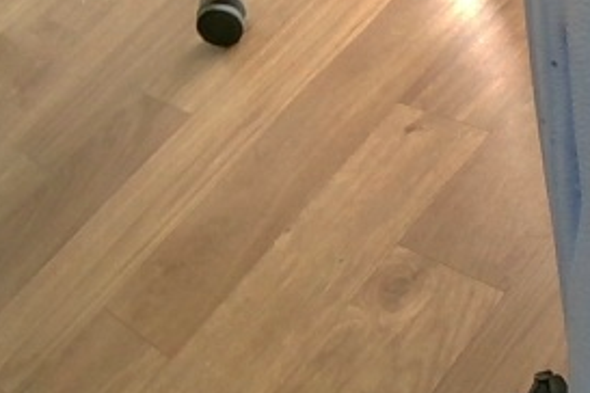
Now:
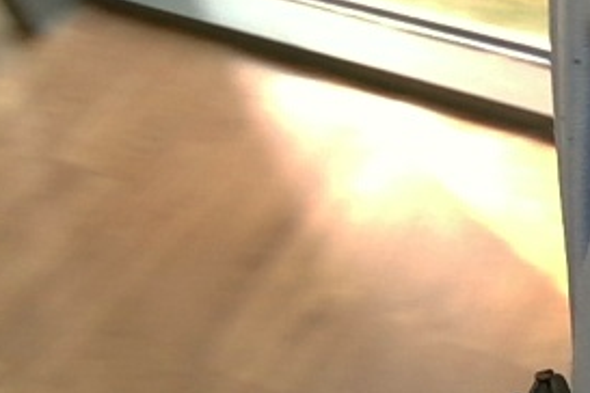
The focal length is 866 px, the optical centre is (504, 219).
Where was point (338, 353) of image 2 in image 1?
out of view
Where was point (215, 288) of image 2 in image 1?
out of view
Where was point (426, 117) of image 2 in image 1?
out of view
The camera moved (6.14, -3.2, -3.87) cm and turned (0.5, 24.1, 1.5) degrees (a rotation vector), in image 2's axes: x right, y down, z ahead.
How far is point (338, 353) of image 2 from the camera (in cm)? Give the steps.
Same point in image 1: out of view, so can't triangulate
Depth by eye: about 94.2 cm
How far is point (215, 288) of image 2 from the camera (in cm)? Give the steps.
Same point in image 1: out of view, so can't triangulate
Depth by eye: about 99.8 cm
